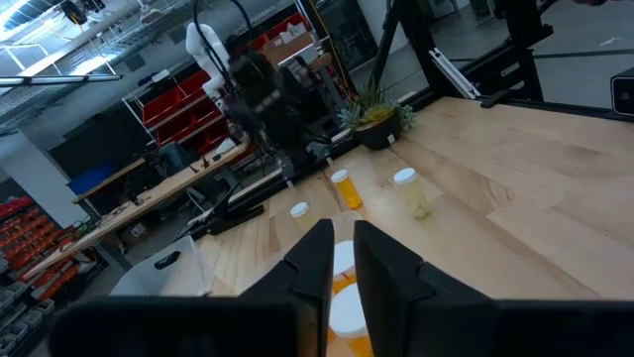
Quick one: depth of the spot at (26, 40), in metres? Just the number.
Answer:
3.942
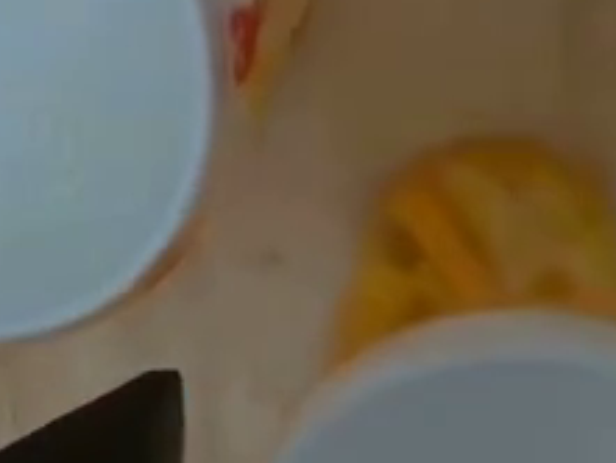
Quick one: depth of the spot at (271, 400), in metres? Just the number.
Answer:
0.154
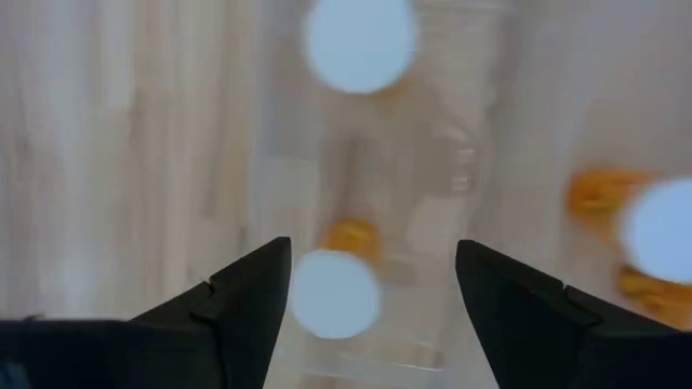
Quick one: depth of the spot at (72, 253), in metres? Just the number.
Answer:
0.261
